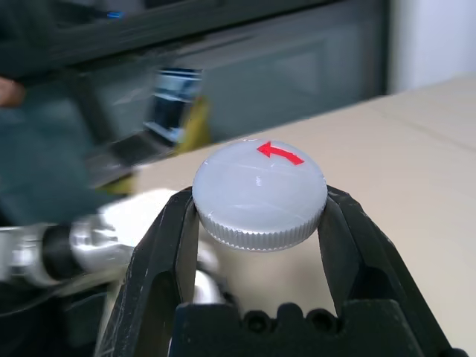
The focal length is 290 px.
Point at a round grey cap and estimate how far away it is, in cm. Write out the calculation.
Pixel: (259, 193)
Edge pixels: (193, 195), (327, 195)
Apparent size = 327 − 193 = 134 px
True size ≈ 5.1 cm
Depth = focal length × true size ÷ apparent size = 290 × 5.1 ÷ 134 = 11.0 cm
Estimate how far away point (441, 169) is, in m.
0.458
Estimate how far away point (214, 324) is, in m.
0.060
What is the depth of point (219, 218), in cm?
10.3
